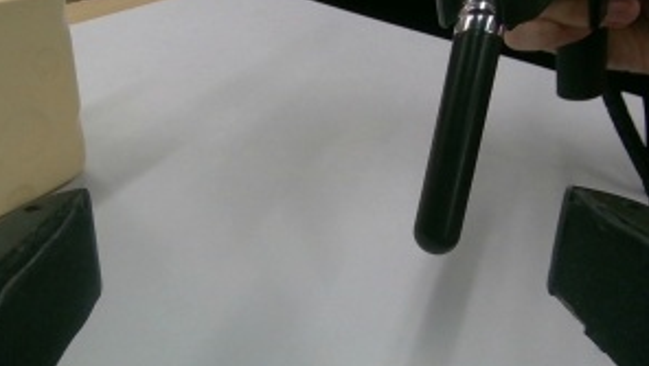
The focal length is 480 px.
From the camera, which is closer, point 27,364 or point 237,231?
point 27,364

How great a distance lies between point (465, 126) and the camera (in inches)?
6.56

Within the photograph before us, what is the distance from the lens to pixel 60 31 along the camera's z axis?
205mm

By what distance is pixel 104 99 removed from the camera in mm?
333

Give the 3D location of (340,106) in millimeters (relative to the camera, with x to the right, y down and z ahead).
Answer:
(12, -62, 389)

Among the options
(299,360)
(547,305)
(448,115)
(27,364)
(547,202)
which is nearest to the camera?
(27,364)

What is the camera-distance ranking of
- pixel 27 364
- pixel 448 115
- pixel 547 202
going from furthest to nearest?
pixel 547 202 > pixel 448 115 > pixel 27 364

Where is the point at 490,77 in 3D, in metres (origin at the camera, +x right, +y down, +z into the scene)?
(0.056, -0.036, 0.168)

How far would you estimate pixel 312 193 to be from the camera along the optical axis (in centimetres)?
29.1

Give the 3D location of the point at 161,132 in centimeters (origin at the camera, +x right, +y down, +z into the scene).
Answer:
(-11.1, -3.4, 31.3)

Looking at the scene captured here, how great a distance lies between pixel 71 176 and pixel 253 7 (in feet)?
1.194

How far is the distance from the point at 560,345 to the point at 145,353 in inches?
7.38

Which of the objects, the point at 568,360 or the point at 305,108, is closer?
the point at 568,360

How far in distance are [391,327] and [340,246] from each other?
0.174ft

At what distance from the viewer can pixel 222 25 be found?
490 mm

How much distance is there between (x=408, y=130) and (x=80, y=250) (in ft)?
1.048

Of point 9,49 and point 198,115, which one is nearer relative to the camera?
point 9,49

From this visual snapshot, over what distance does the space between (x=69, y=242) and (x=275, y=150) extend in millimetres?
246

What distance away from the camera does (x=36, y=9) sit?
0.622ft

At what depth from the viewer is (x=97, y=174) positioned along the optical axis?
0.267 m

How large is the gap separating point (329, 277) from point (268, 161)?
0.330ft

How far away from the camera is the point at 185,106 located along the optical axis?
346mm

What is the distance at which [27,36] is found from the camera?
0.625 feet
